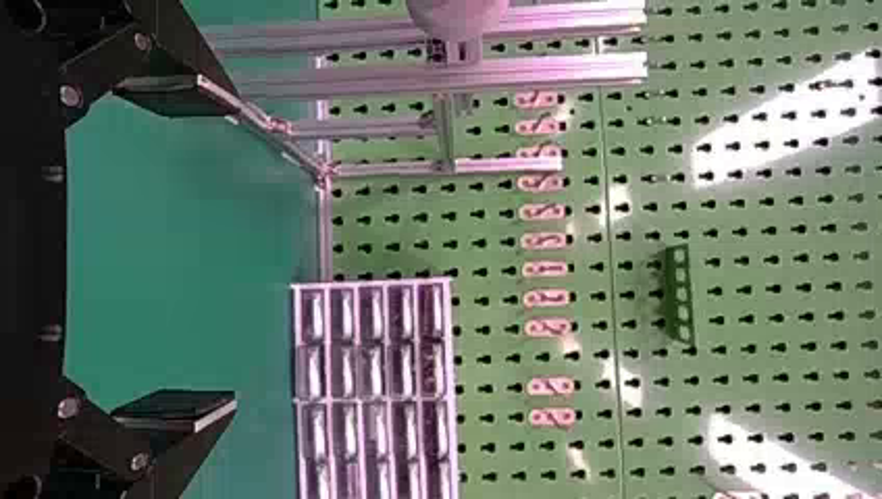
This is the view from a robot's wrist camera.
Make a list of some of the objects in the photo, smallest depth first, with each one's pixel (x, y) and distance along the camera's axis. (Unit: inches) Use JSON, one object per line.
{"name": "aluminum frame", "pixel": [618, 21], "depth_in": 14.1}
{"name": "aluminum frame", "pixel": [598, 69], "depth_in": 14.3}
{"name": "aluminum frame", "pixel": [444, 104], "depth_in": 20.0}
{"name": "aluminum frame", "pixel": [269, 129], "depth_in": 21.0}
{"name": "aluminum frame", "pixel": [421, 125], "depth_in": 21.5}
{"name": "green pegboard", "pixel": [695, 310], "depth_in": 27.5}
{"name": "aluminum frame", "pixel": [464, 165], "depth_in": 30.4}

